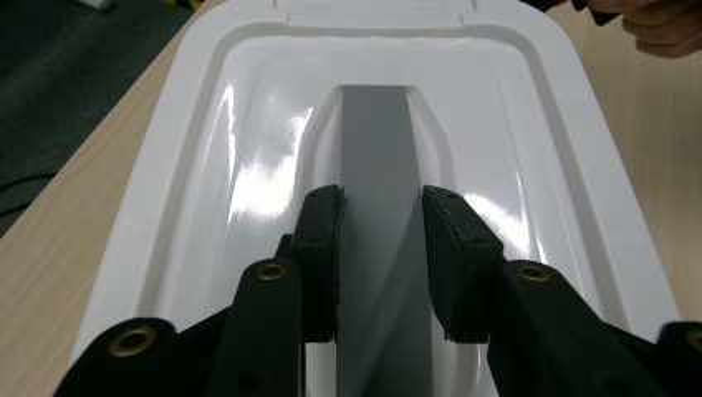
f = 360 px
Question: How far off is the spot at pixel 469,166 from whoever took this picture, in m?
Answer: 0.131m.

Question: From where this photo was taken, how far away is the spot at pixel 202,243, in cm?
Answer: 11.0cm.

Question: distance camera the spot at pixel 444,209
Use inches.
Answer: 3.4in.

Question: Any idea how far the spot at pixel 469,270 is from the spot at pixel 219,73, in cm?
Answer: 13.1cm.

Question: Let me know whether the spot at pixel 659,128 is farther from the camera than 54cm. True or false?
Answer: False.

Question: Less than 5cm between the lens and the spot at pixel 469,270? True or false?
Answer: False.

